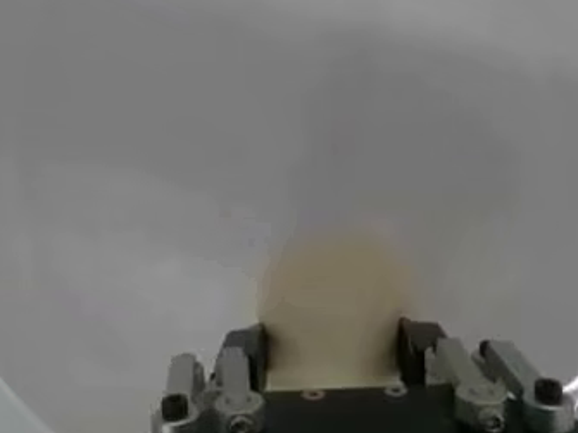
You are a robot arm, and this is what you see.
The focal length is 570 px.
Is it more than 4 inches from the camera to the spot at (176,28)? Yes.
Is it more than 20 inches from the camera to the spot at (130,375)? No.
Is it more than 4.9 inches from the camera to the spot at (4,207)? Yes.
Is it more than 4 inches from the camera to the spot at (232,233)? Yes.
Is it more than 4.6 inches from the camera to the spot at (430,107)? Yes.
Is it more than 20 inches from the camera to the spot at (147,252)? No.
